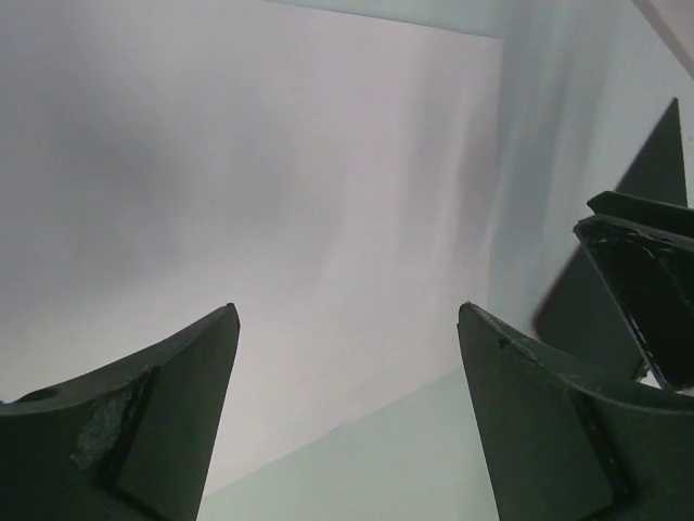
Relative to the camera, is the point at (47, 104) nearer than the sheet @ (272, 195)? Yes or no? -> yes
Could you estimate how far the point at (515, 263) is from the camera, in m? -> 0.310 m
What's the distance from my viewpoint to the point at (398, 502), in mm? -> 288 mm
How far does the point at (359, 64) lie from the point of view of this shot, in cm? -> 19.3 cm
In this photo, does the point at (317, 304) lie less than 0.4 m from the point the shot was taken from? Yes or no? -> yes
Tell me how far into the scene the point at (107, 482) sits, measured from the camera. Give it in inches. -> 2.8 in
